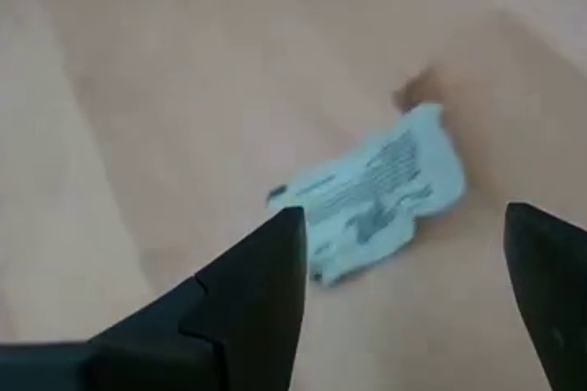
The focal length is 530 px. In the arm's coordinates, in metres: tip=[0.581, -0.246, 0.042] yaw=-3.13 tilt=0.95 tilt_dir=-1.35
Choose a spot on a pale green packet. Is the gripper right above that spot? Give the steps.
Pale green packet: pixel (393, 181)
Where the gripper would land: (426, 264)
Offset right in the picture: about -0.006 m
Offset up in the picture: about 0.020 m
Picture right, in the arm's axes = (cos(yaw), sin(yaw)) = (cos(-3.13), sin(-3.13)) = (-1.000, -0.012)
Picture up, in the arm's axes = (-sin(yaw), cos(yaw)) = (0.012, -1.000)
Move = offset right * picture right + offset up * picture up = -0.006 * (-1.000, -0.012) + 0.020 * (0.012, -1.000) = (0.006, -0.020) m
Goal = tip + move = (0.581, -0.246) + (0.006, -0.020) = (0.587, -0.266) m
Length of the move = sqrt(0.006^2 + (-0.020)^2) = 0.021 m
Lined up (within 0.02 m)? 0.021 >= 0.02, so no
